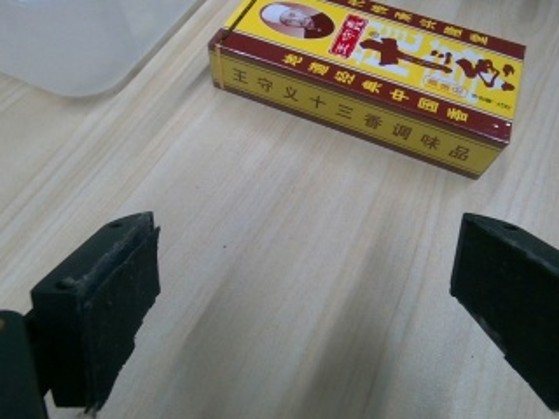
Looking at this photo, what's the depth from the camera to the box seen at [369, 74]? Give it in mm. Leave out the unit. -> 146
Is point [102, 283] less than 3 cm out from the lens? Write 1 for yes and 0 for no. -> 0
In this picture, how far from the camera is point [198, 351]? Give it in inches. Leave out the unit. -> 4.7
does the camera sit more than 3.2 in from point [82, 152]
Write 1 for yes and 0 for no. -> 1
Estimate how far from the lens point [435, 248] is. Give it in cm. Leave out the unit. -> 13.9
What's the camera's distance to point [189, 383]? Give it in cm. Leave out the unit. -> 11.4
